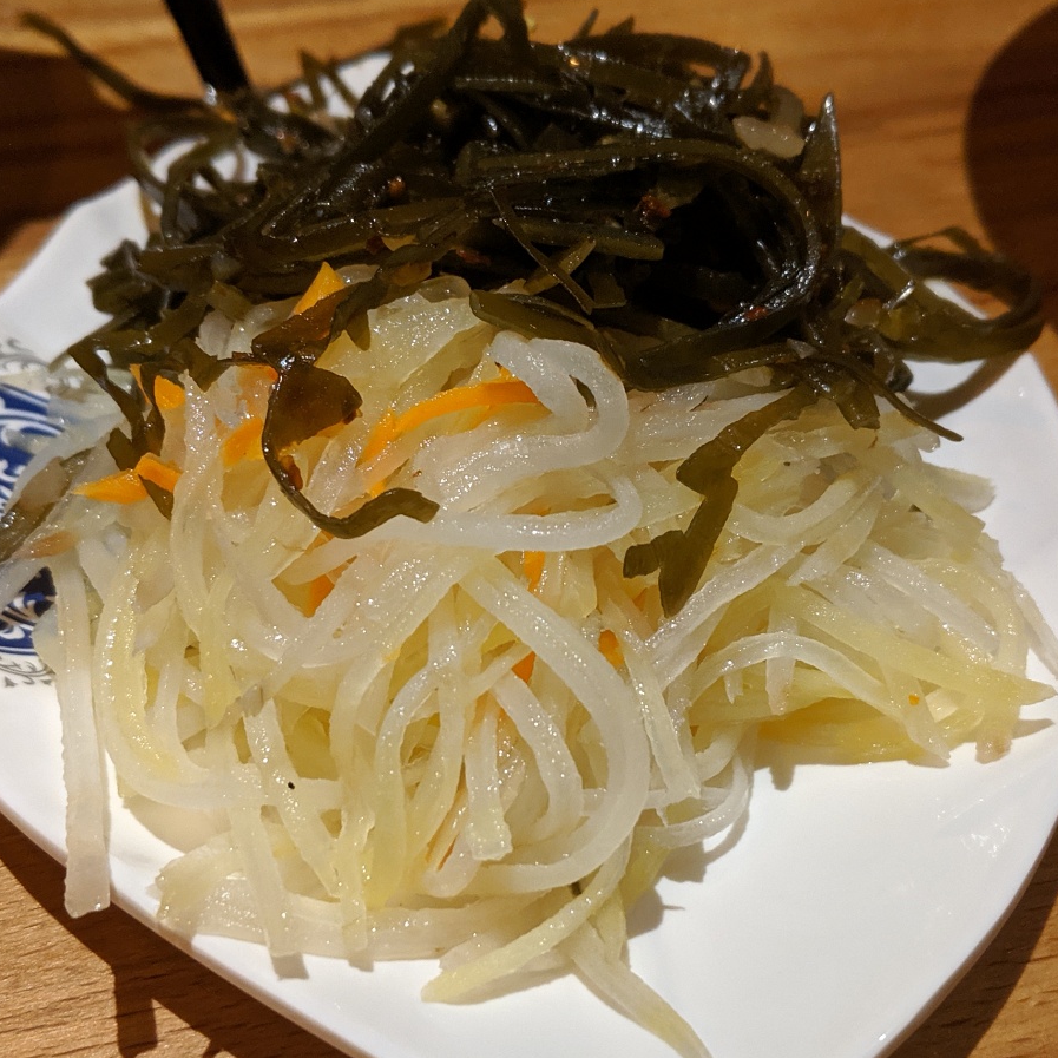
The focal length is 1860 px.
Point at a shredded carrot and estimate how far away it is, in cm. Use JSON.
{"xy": [444, 406], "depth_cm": 23.2}
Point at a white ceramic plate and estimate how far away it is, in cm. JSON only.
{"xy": [711, 947], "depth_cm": 21.2}
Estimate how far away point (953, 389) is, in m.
0.283
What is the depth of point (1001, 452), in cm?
27.0
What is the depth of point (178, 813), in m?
0.222
